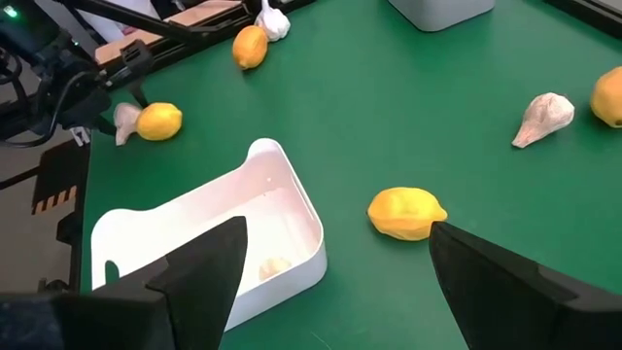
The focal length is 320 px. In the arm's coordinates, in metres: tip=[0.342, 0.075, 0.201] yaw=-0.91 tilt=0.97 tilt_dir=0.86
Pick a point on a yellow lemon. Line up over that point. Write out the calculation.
Yellow lemon: pixel (605, 102)
Where the gripper would land: (390, 323)
Offset right in the image: about 0.238 m
Offset up in the image: about 0.192 m
Image right, in the arm's axes = (cos(yaw), sin(yaw)) = (cos(-0.91), sin(-0.91)) = (0.614, -0.790)
Image up, in the arm's axes = (-sin(yaw), cos(yaw)) = (0.790, 0.614)
Move = offset right * image right + offset up * image up = 0.238 * (0.614, -0.790) + 0.192 * (0.790, 0.614) = (0.298, -0.070) m
Target = tip + move = (0.342, 0.075) + (0.298, -0.070) = (0.640, 0.005) m
Length of the move = sqrt(0.298^2 + (-0.070)^2) = 0.306 m
Lined up before the move (within 0.02 m)? 0.306 >= 0.02, so no
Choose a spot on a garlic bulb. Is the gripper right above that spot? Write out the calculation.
Garlic bulb: pixel (549, 113)
Where the gripper would land: (390, 323)
Offset right in the image: about 0.183 m
Offset up in the image: about 0.185 m
Image right, in the arm's axes = (cos(yaw), sin(yaw)) = (cos(-0.91), sin(-0.91)) = (0.614, -0.790)
Image up, in the arm's axes = (-sin(yaw), cos(yaw)) = (0.790, 0.614)
Move = offset right * image right + offset up * image up = 0.183 * (0.614, -0.790) + 0.185 * (0.790, 0.614) = (0.259, -0.031) m
Target = tip + move = (0.342, 0.075) + (0.259, -0.031) = (0.601, 0.044) m
Length of the move = sqrt(0.259^2 + (-0.031)^2) = 0.261 m
Lined up (within 0.02 m)? 0.261 >= 0.02, so no
